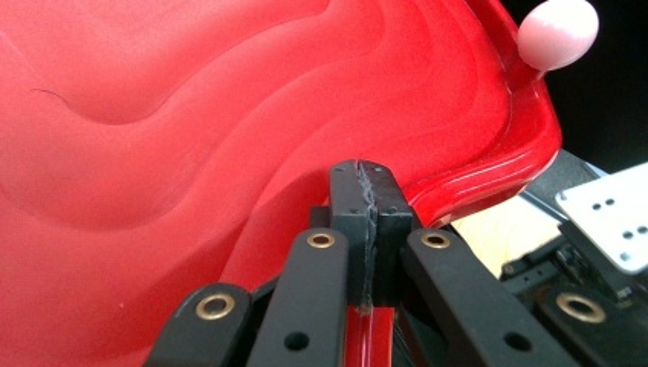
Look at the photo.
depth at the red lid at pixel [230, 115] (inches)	5
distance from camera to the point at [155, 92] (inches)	5
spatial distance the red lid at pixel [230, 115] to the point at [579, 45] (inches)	6
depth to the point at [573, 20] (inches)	6
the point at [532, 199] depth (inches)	21
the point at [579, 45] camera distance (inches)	6
